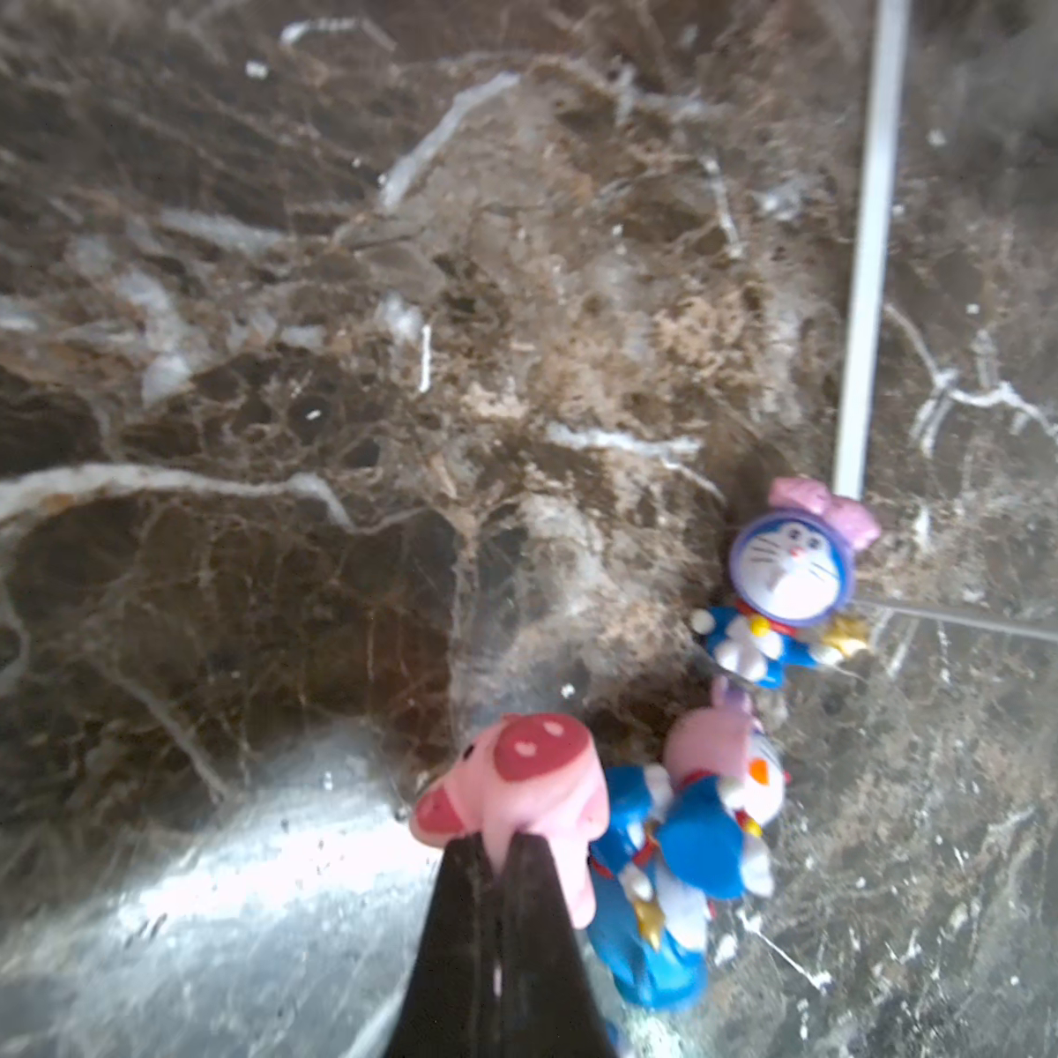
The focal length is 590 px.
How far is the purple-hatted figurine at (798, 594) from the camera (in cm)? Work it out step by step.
Physical size: about 5.1 cm
Edges: (748, 682), (852, 501)
Size in pixels = sqrt((852 - 748)^2 + (682 - 501)^2) = 209 px
Distance from the camera = focal length * physical size / size in pixels = 590 * 5.1 / 209 = 14.4 cm
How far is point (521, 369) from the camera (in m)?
0.132
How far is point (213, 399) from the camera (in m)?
0.104
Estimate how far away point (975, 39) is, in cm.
20.0
